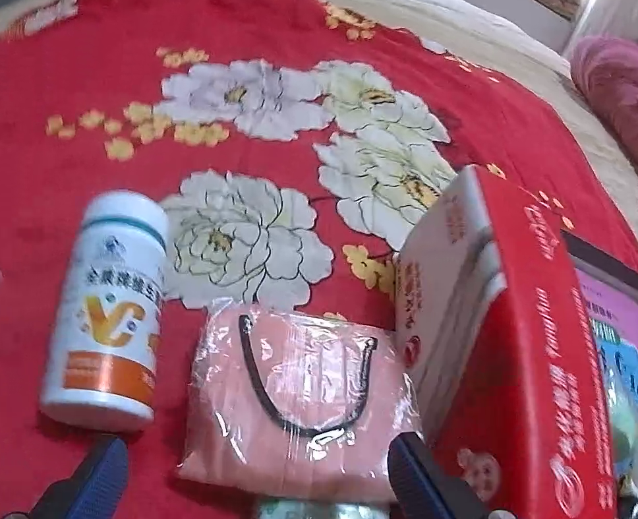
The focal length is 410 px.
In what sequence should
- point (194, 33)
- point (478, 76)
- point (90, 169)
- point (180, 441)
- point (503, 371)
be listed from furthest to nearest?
point (478, 76), point (194, 33), point (90, 169), point (180, 441), point (503, 371)

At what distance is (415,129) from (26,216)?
34.4 centimetres

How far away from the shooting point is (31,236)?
7.63 inches

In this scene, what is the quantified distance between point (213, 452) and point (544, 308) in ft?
0.463

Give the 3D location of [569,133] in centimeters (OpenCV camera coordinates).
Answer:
(41.0, -22.0, 54.8)

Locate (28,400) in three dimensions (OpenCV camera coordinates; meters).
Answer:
(-0.131, 0.060, 0.140)

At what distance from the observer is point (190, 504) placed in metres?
0.132

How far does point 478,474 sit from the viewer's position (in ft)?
0.372

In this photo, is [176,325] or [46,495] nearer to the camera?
[46,495]

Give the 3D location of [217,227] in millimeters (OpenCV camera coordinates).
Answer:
(-59, -19, 232)

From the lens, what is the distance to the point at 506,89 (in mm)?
567

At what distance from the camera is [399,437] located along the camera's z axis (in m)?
0.106

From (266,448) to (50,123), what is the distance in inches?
11.99

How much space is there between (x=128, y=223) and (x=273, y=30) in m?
0.417

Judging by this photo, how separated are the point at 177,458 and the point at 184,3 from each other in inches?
23.16

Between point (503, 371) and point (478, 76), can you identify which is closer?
point (503, 371)

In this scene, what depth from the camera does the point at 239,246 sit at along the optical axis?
226mm

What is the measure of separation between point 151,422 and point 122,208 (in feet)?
0.336

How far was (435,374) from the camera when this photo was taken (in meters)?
0.159

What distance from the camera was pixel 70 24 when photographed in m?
0.421

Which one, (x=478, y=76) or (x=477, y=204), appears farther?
(x=478, y=76)

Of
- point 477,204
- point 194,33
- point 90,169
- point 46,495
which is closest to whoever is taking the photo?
point 46,495

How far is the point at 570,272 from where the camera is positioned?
0.573 ft
